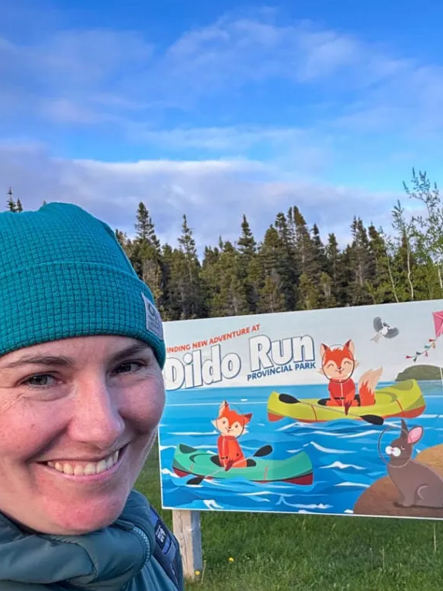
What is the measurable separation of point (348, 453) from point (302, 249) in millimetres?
56123

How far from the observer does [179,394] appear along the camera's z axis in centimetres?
496

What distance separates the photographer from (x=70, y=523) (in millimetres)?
969

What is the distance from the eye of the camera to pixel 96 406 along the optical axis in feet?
3.15

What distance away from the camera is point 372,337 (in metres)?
4.44

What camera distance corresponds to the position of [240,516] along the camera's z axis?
21.0ft

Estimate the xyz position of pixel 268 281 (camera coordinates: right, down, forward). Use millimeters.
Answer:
(3842, -1121, 51148)

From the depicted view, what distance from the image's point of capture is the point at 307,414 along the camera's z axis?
4575mm

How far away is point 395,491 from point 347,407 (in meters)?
0.65

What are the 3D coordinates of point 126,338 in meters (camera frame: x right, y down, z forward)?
(-0.16, 0.07, 1.05)

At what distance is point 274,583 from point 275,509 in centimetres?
52

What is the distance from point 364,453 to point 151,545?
349 centimetres

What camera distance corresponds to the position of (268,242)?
59.3m

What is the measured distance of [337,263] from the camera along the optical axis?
55.9 metres

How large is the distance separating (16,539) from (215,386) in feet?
12.8

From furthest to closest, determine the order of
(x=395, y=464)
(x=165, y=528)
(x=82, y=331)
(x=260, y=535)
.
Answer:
(x=260, y=535) → (x=395, y=464) → (x=165, y=528) → (x=82, y=331)

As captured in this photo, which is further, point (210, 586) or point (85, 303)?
point (210, 586)

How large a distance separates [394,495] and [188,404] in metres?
1.68

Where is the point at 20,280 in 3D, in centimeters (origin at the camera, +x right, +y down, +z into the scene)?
(-31, -2, 99)

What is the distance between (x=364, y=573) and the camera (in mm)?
4637

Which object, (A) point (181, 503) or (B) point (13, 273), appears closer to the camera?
(B) point (13, 273)

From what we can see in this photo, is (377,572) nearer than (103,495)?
No

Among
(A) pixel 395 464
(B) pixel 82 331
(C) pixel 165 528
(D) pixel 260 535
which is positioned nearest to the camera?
(B) pixel 82 331
